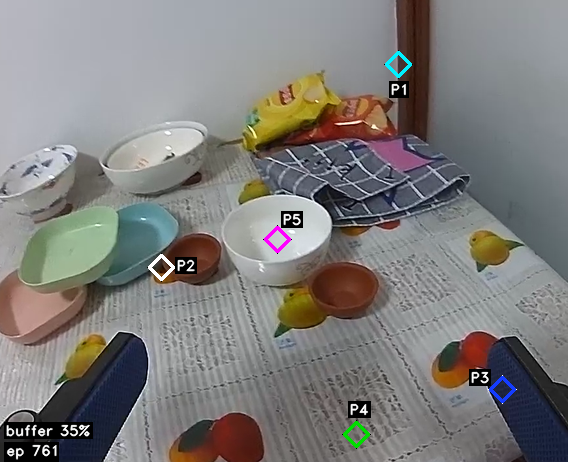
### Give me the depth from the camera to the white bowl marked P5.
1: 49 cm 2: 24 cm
1

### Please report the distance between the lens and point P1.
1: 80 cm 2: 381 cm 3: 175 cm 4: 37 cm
1

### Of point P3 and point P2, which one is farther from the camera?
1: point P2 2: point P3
1

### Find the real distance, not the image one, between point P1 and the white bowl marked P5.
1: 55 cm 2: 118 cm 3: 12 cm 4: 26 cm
1

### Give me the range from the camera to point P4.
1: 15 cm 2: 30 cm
2

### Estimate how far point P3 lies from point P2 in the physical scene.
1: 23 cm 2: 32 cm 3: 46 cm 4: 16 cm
3

